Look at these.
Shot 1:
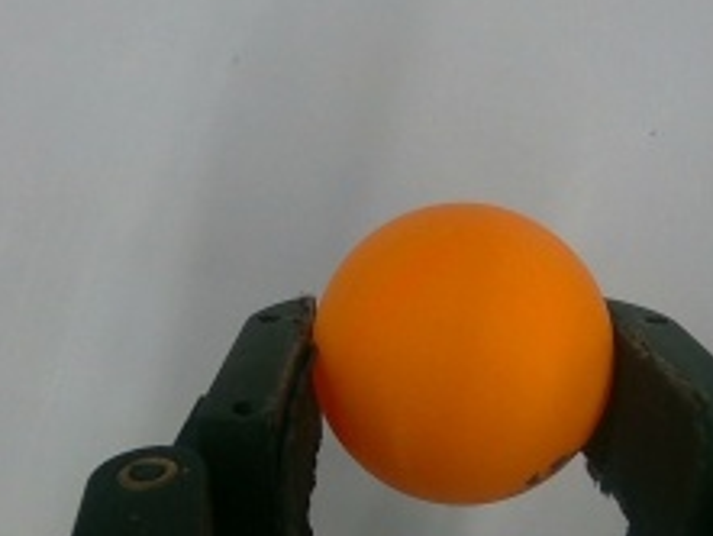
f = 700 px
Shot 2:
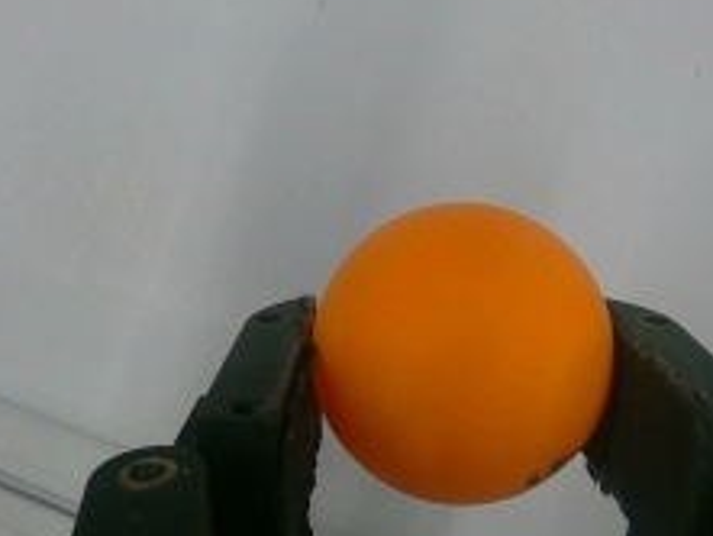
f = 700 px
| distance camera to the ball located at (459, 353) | 73 millimetres. |
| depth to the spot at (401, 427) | 75 millimetres. |
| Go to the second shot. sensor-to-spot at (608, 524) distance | 200 millimetres. |
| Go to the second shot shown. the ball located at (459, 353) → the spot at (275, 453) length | 22 millimetres. |
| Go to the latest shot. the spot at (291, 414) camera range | 74 millimetres. |
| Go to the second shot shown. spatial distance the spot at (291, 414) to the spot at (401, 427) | 12 millimetres. |
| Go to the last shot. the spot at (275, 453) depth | 68 millimetres. |
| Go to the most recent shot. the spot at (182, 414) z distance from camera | 241 millimetres. |
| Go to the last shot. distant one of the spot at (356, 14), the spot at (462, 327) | The spot at (356, 14). |
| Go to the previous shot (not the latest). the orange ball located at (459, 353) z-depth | 73 millimetres. |
